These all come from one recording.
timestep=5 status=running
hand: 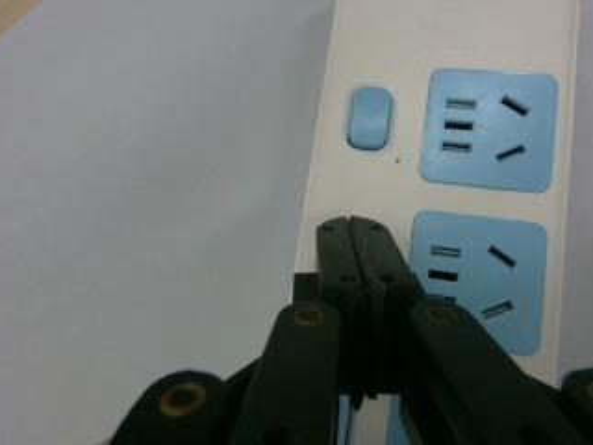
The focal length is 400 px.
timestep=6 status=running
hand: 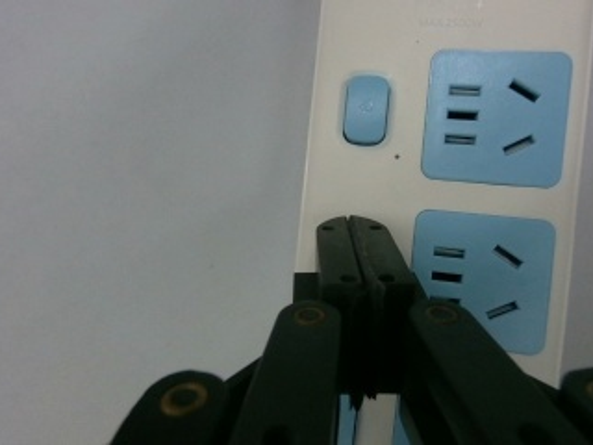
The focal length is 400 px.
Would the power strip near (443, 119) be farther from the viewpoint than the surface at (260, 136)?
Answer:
No
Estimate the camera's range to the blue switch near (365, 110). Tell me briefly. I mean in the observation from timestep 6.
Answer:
It's 10.7 centimeters away.
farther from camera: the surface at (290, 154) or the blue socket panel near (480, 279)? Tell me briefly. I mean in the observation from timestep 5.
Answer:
The surface at (290, 154), I'd say.
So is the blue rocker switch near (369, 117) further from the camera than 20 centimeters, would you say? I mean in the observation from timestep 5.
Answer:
No
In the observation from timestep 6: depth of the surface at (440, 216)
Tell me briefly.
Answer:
10.3 centimeters or so.
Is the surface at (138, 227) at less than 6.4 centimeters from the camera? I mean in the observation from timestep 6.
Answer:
No
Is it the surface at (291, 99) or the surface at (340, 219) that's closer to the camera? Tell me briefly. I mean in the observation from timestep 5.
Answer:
It looks like the surface at (340, 219) is nearer.
